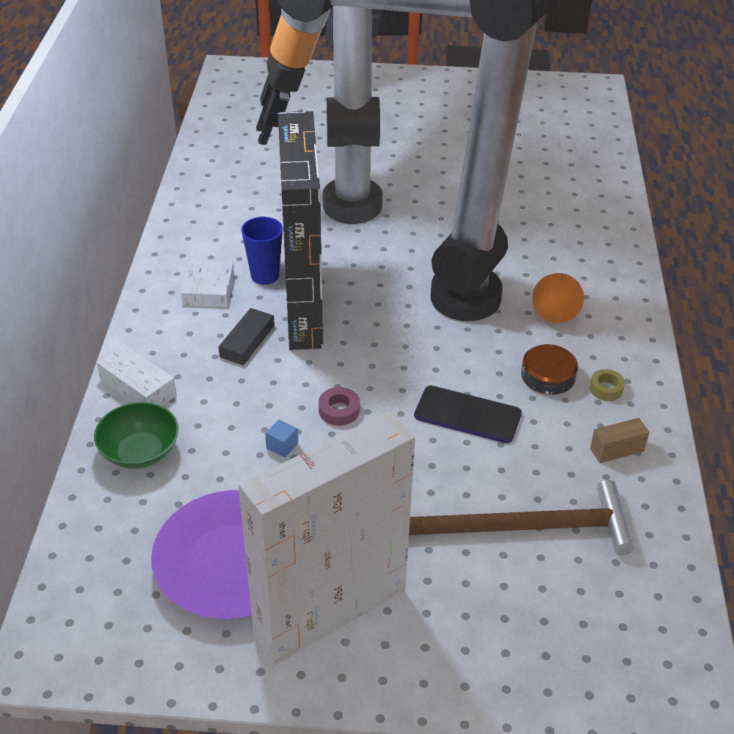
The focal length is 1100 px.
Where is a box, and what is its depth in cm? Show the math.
Location: (136, 377)
Endpoints: (105, 357), (168, 400)
Span in the image = sqrt((168 - 105)^2 + (400 - 357)^2) = 76 px
True span ≈ 12.1 cm
Depth = focal length * true span / span in the image = 1100 * 12.1 / 76 = 175.1 cm
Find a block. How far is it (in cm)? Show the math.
Location: (619, 440)
Endpoints: (590, 448), (649, 432)
Span in the image = sqrt((649 - 590)^2 + (448 - 432)^2) = 61 px
True span ≈ 8.6 cm
Depth = focal length * true span / span in the image = 1100 * 8.6 / 61 = 155.1 cm
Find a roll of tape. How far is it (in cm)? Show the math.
Location: (341, 414)
Endpoints: (318, 406), (359, 406)
Span in the image = 359 - 318 = 41 px
True span ≈ 6.0 cm
Depth = focal length * true span / span in the image = 1100 * 6.0 / 41 = 161.0 cm
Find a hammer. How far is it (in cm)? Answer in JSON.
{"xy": [539, 520], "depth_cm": 149.6}
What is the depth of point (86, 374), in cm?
200.9
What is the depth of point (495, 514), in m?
1.501
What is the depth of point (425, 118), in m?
2.275
